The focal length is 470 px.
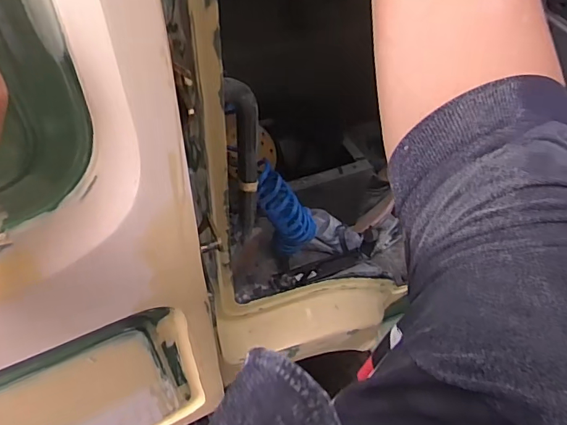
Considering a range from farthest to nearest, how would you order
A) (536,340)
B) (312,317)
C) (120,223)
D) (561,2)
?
(312,317), (561,2), (120,223), (536,340)

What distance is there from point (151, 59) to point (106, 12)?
0.036 m

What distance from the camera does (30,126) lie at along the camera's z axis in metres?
0.284

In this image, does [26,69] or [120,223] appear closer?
[26,69]

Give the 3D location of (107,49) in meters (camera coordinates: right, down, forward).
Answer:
(-0.095, -0.088, 0.252)

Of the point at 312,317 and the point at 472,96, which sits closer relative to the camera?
the point at 472,96

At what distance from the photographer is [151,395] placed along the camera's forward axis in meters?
0.584

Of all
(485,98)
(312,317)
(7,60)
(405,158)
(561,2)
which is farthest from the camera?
(312,317)

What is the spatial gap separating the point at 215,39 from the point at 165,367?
388 mm

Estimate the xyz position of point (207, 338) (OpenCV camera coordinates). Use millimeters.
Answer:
(-89, 148, 547)

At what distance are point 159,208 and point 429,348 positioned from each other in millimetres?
221

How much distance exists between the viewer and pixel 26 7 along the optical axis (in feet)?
0.790

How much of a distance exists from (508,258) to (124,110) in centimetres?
22.4

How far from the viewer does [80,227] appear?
1.112ft

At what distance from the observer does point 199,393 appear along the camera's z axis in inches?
26.63

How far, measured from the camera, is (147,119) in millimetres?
292

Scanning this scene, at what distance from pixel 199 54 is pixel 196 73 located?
0.017 m

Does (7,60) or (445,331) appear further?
(7,60)

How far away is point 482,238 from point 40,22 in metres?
0.247

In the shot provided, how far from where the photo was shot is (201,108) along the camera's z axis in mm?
417

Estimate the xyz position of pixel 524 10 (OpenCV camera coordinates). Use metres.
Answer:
(0.104, -0.087, 0.201)

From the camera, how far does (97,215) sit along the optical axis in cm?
33.5

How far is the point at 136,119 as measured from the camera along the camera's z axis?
0.288 meters
